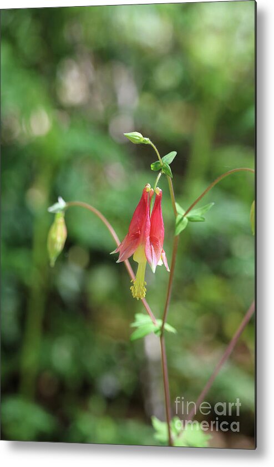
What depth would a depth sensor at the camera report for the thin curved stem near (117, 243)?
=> ~0.314 m.
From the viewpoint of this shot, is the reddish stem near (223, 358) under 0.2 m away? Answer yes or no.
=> No.
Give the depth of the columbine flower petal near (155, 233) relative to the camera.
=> ~0.278 m.
